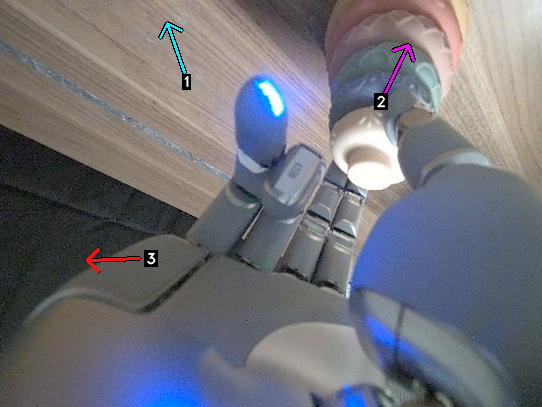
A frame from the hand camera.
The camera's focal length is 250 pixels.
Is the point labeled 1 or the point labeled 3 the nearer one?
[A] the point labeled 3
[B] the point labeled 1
B
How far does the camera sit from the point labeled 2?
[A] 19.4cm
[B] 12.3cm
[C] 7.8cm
B
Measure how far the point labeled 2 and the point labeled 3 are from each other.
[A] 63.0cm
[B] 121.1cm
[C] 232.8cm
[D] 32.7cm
A
